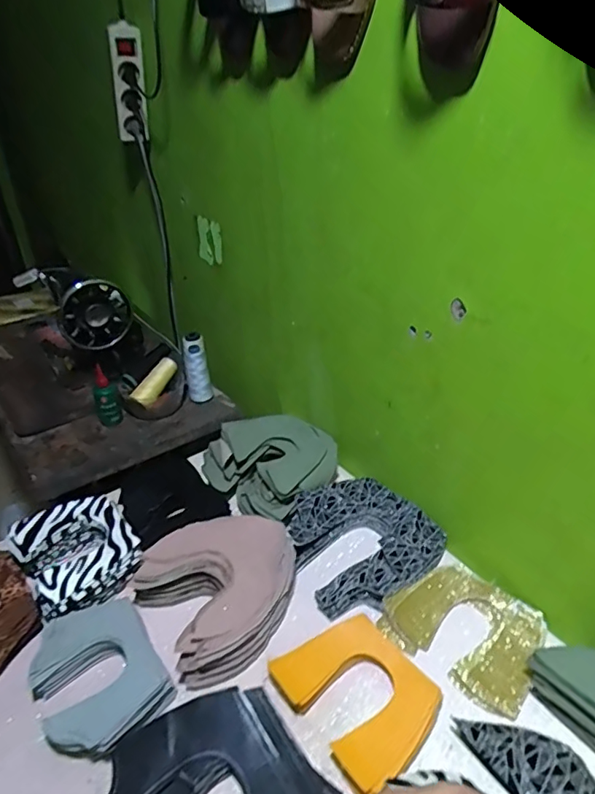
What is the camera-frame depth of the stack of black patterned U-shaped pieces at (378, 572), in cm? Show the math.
Opposite edges: (315, 599), (442, 530)
Physical size parallel to the image plane ≈ 19.4 cm
Size in the image = sqrt((442 - 315)^2 + (599 - 530)^2) = 145 px
Focal length ≈ 530 px
Depth = focal length * physical size / size in the image = 530 * 19.4 / 145 = 70.9 cm
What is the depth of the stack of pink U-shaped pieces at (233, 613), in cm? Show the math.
Opposite edges: (211, 519), (211, 687)
Physical size parallel to the image plane ≈ 20.5 cm
Size in the image = 687 - 519 = 168 px
Depth = focal length * physical size / size in the image = 530 * 20.5 / 168 = 64.7 cm
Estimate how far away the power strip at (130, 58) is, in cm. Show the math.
Opposite edges: (119, 20), (132, 142)
Physical size parallel to the image plane ≈ 21.7 cm
Size in the image = sqrt((132 - 119)^2 + (142 - 20)^2) = 123 px
Depth = focal length * physical size / size in the image = 530 * 21.7 / 123 = 93.5 cm
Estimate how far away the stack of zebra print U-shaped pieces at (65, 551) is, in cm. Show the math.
Opposite edges: (25, 577), (133, 529)
Physical size parallel to the image plane ≈ 15.5 cm
Size in the image = sqrt((133 - 25)^2 + (577 - 529)^2) = 118 px
Depth = focal length * physical size / size in the image = 530 * 15.5 / 118 = 69.6 cm
